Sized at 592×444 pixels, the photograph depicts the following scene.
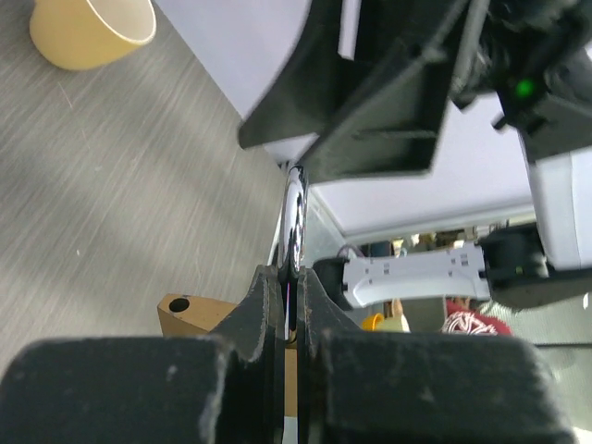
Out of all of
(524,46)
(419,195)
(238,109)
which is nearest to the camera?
(524,46)

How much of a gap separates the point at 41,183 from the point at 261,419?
37.3 centimetres

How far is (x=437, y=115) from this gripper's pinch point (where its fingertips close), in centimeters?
11.6

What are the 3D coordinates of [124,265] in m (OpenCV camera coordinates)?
(-0.191, 0.047, 0.400)

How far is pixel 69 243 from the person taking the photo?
352 millimetres

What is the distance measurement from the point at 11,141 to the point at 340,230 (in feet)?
2.42

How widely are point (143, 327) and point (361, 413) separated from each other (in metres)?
0.43

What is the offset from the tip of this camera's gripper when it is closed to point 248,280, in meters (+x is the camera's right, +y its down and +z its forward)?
(-0.075, 0.074, 0.439)

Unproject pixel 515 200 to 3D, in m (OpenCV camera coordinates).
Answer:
(0.473, -0.051, 0.778)

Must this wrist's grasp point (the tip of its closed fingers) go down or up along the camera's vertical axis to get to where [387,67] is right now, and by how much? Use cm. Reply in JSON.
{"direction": "up", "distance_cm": 9.6}

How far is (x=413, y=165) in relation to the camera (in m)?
0.21

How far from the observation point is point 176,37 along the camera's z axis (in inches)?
21.42

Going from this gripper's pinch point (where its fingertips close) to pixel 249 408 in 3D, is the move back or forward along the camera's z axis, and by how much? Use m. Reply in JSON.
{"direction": "back", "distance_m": 0.100}

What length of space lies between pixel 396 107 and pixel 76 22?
30.2 centimetres

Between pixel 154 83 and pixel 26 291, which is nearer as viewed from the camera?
pixel 26 291

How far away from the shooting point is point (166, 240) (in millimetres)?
459

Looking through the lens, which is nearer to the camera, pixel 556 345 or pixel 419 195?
pixel 419 195

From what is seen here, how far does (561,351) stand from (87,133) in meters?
3.30

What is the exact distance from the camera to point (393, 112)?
0.627 feet

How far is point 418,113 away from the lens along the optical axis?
19.6cm

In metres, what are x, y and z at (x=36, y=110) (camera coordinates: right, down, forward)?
(-0.252, -0.110, 0.347)

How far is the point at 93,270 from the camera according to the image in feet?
1.21

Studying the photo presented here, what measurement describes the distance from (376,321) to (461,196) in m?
0.35

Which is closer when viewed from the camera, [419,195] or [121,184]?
[121,184]

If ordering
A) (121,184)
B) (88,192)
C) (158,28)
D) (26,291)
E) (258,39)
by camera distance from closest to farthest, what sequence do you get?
(26,291) < (88,192) < (121,184) < (158,28) < (258,39)

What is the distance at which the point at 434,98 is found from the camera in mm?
188

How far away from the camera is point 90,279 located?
1.193ft
